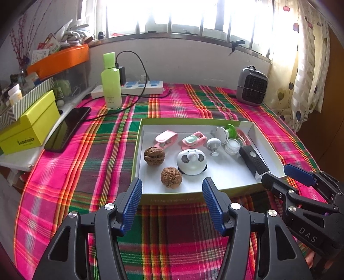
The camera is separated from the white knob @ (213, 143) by 22.1 cm.
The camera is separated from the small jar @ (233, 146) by 22.0 cm.
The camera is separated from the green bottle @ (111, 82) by 27.6 cm.
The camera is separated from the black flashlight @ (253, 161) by 18.9 cm.
